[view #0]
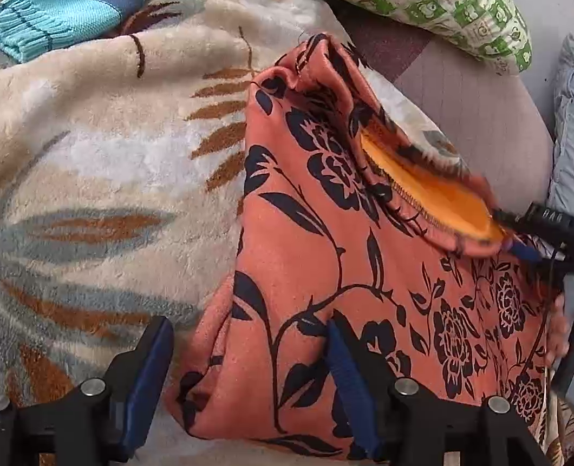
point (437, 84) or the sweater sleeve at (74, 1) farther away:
Point (437, 84)
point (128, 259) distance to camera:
12.3 cm
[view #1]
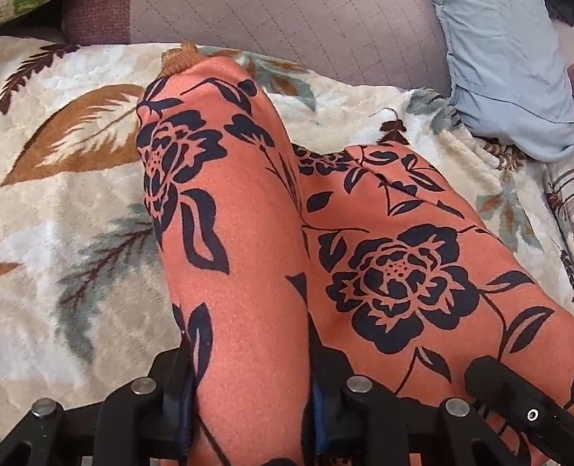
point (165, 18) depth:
31.0 cm
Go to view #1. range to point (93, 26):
29.1 cm
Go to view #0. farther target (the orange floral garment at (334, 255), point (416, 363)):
Point (416, 363)
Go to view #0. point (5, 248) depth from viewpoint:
9.1 cm
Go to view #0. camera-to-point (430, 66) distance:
40.1 cm
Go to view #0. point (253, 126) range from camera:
15.2 cm
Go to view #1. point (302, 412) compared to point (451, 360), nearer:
Point (302, 412)
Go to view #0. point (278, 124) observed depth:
16.2 cm
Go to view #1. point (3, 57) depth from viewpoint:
21.6 cm
